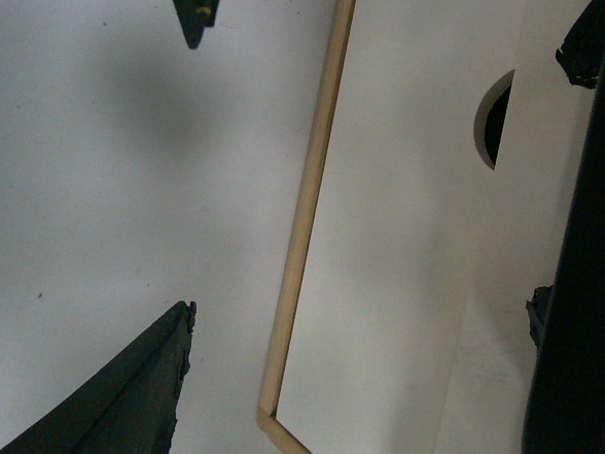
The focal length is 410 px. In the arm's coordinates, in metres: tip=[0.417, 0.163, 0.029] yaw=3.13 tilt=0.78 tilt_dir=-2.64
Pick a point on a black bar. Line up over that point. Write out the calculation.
Black bar: at (588, 270)
Going straight down, the gripper lands at: (159, 225)
Error right in the picture ≈ 0.003 m
Error up in the picture ≈ 0.021 m, ignoring height (the point only appears below the landing spot because of the viewpoint)
Picture right, in the arm's axes = (cos(yaw), sin(yaw)) = (cos(3.13), sin(3.13)) = (-1.000, 0.012)
Picture up, in the arm's axes = (-sin(yaw), cos(yaw)) = (-0.012, -1.000)
Move = error right · picture right + error up · picture up = 0.003 · (-1.000, 0.012) + 0.021 · (-0.012, -1.000) = (-0.003, -0.021) m
Target = tip + move = (0.417, 0.163) + (-0.003, -0.021) = (0.414, 0.142) m
Length of the move = √((-0.003)² + (-0.021)²) = 0.021 m
Lined up to begin with (within 0.02 m)? 0.021 ≥ 0.02, so no
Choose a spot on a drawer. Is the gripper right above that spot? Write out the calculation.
Drawer: at (397, 218)
Going straight down, the gripper lands at: (159, 225)
Error right in the picture ≈ 0.072 m
Error up in the picture ≈ 0.007 m
Picture right, in the arm's axes = (cos(yaw), sin(yaw)) = (cos(3.13), sin(3.13)) = (-1.000, 0.012)
Picture up, in the arm's axes = (-sin(yaw), cos(yaw)) = (-0.012, -1.000)
Move = error right · picture right + error up · picture up = 0.072 · (-1.000, 0.012) + 0.007 · (-0.012, -1.000) = (-0.072, -0.006) m
Target = tip + move = (0.417, 0.163) + (-0.072, -0.006) = (0.345, 0.157) m
Length of the move = √((-0.072)² + (-0.006)²) = 0.072 m
Lined up (within 0.02 m)? 0.072 ≥ 0.02, so no
